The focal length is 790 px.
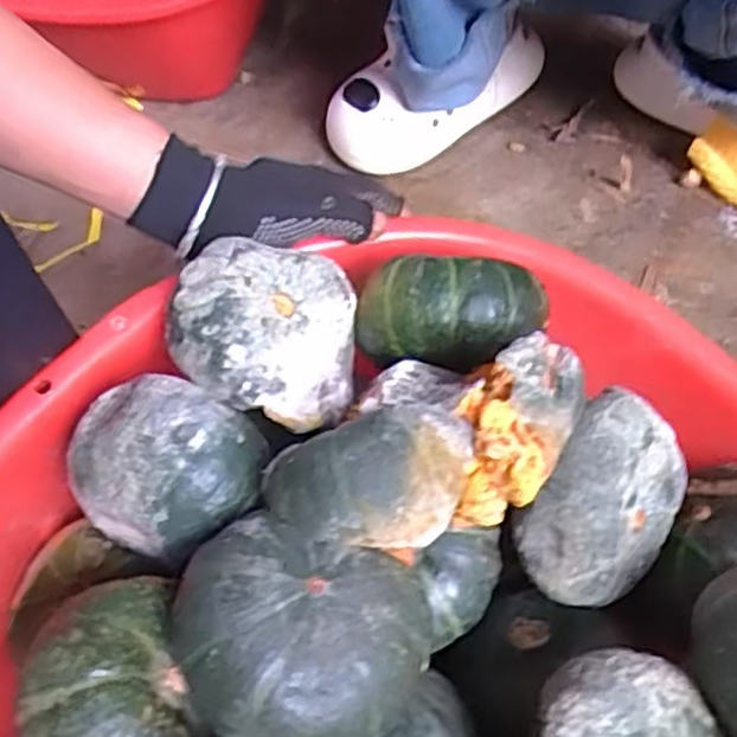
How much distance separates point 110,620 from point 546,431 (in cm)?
19.3

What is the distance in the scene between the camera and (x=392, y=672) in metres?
0.30

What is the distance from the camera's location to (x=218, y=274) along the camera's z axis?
1.262ft

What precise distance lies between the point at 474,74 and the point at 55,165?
423 millimetres

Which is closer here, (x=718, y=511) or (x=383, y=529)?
(x=383, y=529)

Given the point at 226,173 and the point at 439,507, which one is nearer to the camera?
the point at 439,507

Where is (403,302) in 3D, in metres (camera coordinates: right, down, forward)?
(0.018, -0.034, 0.402)

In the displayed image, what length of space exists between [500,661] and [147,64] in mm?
621

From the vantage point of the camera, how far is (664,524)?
1.337ft

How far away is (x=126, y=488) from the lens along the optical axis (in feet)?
1.12

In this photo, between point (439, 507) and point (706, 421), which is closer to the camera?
point (439, 507)

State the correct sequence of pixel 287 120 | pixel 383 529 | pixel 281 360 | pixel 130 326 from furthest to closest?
pixel 287 120 → pixel 130 326 → pixel 281 360 → pixel 383 529

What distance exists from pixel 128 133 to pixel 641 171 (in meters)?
0.50

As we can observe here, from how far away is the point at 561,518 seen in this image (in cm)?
35.8

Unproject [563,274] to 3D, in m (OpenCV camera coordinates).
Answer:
(0.116, -0.056, 0.469)

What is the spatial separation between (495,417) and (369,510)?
2.81 inches

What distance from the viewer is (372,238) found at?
18.12 inches

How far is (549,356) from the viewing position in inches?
13.77

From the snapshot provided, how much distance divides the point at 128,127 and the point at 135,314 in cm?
9.8

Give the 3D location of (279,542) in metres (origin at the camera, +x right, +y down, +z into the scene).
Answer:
(-0.036, 0.069, 0.314)

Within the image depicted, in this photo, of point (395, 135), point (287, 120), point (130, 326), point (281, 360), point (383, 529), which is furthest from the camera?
point (287, 120)

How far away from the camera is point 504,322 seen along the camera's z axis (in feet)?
1.34

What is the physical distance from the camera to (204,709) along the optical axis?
29.2 cm
